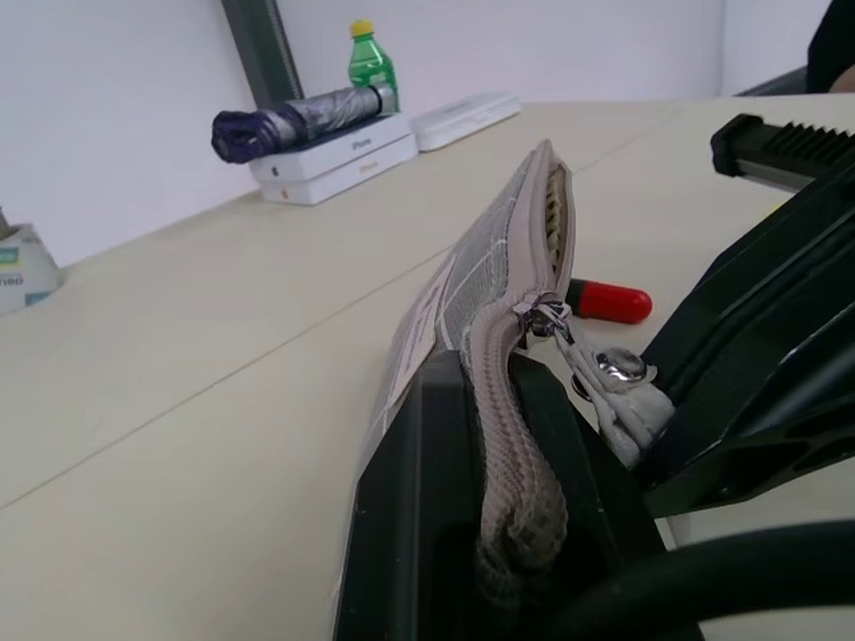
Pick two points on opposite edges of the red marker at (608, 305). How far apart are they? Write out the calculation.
Real span ≈ 1.7 cm
Opposite edges: (606, 319), (612, 285)
Span in pixels = sqrt((612 - 606)^2 + (319 - 285)^2) = 35 px
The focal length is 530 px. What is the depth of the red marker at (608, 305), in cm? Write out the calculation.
Distance from the camera = focal length * real span / span in pixels = 530 * 1.7 / 35 = 25.7 cm
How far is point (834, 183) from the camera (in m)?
0.086
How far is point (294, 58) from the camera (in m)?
0.855
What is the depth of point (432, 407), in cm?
7.1
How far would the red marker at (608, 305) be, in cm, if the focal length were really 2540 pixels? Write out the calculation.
Distance from the camera = focal length * real span / span in pixels = 2540 * 1.7 / 35 = 123.4 cm
